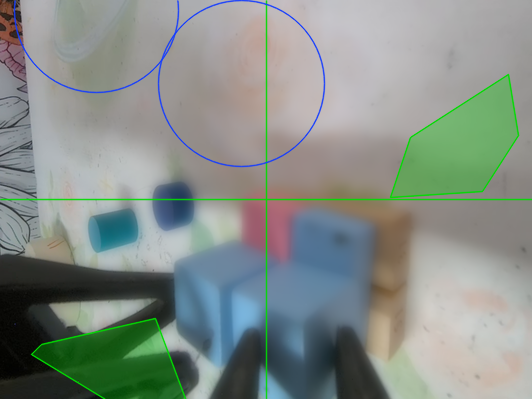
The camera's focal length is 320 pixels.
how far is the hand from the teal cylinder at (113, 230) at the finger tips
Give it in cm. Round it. 24 centimeters, roughly.
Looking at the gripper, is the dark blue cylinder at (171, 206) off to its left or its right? left
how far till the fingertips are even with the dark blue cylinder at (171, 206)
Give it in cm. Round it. Around 12 centimeters forward.
